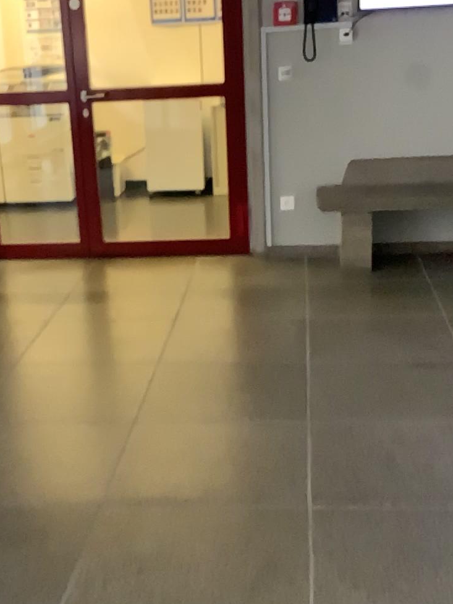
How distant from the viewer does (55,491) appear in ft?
11.1

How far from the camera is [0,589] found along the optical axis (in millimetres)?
2806

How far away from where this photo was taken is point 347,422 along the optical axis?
3857 millimetres

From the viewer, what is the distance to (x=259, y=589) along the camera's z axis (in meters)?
2.77

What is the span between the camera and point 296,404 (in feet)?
13.3

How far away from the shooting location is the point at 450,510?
316cm

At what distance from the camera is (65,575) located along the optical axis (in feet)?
9.42
